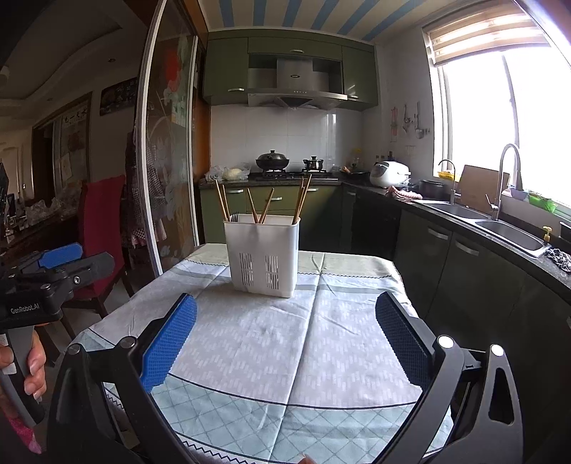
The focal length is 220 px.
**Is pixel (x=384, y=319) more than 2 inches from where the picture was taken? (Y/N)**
Y.

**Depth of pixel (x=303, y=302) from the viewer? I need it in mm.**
The depth is 426 millimeters.

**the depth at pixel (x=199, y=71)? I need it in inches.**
Estimated at 61.2 inches.

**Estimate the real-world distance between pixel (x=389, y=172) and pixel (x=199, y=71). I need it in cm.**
I'd say 193.7 centimeters.

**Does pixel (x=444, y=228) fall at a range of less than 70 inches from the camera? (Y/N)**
Y.

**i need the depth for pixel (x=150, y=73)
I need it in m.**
About 0.690 meters from the camera.

